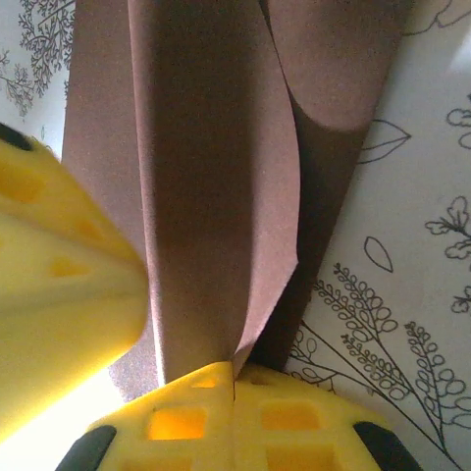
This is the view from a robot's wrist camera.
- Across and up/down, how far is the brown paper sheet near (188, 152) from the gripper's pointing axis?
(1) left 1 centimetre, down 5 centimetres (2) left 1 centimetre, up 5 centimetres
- (2) left 1 centimetre, up 5 centimetres
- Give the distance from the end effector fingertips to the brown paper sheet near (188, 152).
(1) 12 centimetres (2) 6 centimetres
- (2) 6 centimetres
